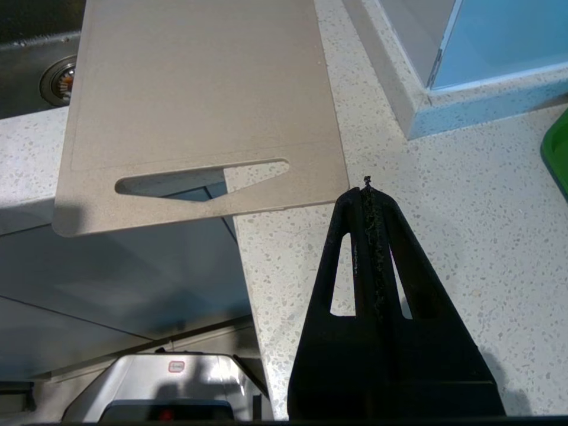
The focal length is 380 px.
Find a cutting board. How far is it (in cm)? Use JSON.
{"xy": [202, 95], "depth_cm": 37.1}
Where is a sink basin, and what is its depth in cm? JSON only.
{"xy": [12, 36], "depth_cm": 65.7}
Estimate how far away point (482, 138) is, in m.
0.358
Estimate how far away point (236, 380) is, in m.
0.852
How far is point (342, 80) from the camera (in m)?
0.382
